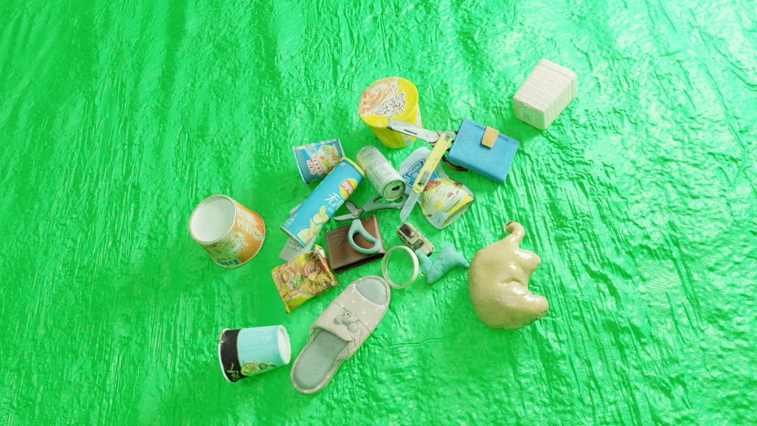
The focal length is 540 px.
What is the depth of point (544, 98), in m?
1.116
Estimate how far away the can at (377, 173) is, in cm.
119.3
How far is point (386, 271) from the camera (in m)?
1.096
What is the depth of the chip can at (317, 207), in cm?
118.8
